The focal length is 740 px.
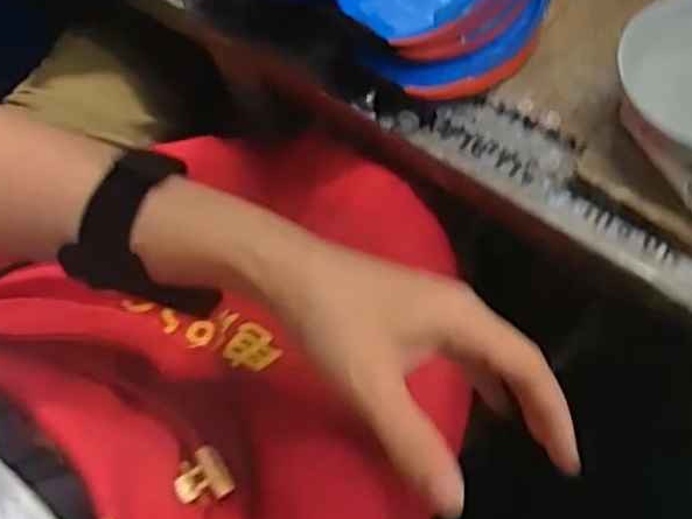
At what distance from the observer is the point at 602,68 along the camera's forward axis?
0.458 metres

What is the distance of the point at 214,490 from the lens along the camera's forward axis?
1.267ft

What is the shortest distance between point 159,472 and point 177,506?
1.8cm

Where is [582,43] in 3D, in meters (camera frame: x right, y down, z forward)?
(0.165, -0.150, 0.478)

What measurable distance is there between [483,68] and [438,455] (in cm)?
26.6

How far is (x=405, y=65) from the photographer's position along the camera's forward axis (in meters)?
0.464

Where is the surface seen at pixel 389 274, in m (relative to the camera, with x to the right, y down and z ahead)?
(0.021, 0.004, 0.326)

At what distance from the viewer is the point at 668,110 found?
0.389m

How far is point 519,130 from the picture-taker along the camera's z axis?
1.543 feet

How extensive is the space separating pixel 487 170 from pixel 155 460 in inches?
9.55

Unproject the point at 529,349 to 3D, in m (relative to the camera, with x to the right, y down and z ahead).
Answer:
(0.082, 0.037, 0.324)

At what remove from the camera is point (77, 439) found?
14.87 inches

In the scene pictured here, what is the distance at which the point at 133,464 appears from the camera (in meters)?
0.383

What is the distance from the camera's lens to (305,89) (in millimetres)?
530

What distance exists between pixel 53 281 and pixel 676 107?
1.345 ft

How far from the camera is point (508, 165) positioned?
18.16 inches
